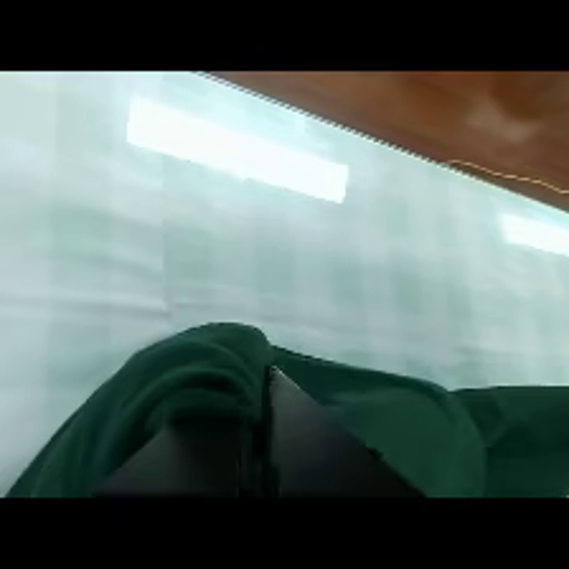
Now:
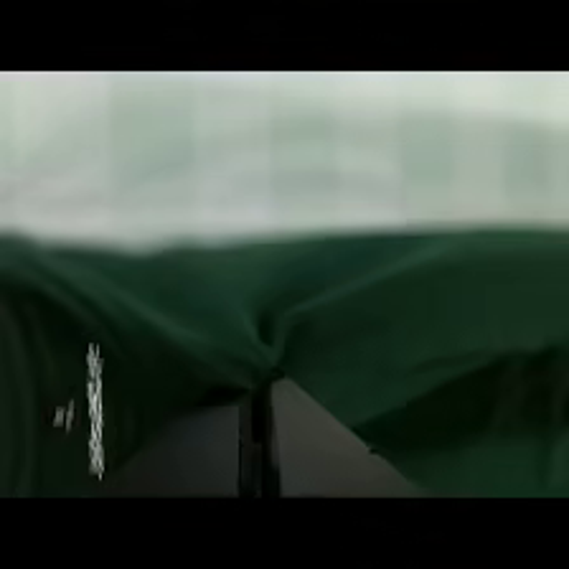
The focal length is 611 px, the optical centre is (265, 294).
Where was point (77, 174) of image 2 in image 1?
out of view
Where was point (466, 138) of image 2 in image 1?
[220, 259]
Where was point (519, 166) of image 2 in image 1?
[267, 285]
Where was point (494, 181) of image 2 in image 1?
[246, 294]
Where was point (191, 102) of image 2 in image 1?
out of view
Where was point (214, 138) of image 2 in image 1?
out of view
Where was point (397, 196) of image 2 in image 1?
[160, 296]
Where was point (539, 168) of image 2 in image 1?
[285, 289]
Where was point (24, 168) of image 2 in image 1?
out of view
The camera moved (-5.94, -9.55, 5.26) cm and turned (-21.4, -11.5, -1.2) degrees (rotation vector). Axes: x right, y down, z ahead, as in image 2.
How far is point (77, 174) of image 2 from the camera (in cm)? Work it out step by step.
Match in image 1: out of view, so can't triangulate
Depth by eye ≈ 26.2 cm
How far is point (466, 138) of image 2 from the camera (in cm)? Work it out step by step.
Match in image 1: (220, 259)
Lens distortion: small
Corrected for the turn = (220, 259) rotated by (21.4, 11.5, 1.2) degrees = (350, 12)
Shift in y = 12 - 138 = -126 px
Pixels from centre = 12 - 294 = -282 px
Depth = (focal length * move down - pixels from centre * move ahead) / shift = (611 * (-9.55) - (-282) * 5.26) / (-126) = (-5835.05 - (-1483.32)) / (-126) = -4351.73 / (-126) = 34.5 cm
